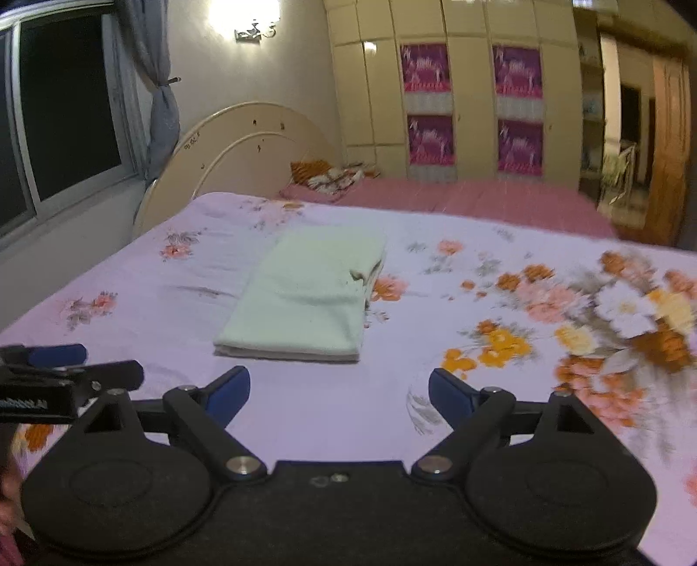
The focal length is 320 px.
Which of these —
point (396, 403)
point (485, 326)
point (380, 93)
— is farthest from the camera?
point (380, 93)

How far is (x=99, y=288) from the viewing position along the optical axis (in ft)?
1.83

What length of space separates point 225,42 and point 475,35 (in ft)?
6.20

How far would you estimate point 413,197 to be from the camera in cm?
187.2

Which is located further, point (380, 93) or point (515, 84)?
point (380, 93)

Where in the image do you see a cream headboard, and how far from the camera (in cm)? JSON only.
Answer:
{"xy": [244, 147], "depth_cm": 167.1}

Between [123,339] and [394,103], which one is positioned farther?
[394,103]

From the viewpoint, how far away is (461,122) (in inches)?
90.38

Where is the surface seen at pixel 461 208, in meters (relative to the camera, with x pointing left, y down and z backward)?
(-0.610, -0.472, -1.560)

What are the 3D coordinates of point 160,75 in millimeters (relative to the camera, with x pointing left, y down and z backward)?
(817, -996, -1019)

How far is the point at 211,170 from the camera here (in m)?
1.50

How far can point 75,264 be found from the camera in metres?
1.02

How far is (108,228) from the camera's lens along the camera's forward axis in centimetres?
113.6

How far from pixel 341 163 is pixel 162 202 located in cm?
190.1

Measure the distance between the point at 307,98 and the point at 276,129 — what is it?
575 millimetres

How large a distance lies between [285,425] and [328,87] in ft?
9.43

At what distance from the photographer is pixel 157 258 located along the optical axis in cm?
64.7

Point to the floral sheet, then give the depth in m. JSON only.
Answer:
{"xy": [500, 304], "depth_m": 0.407}

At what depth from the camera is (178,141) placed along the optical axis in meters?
1.30
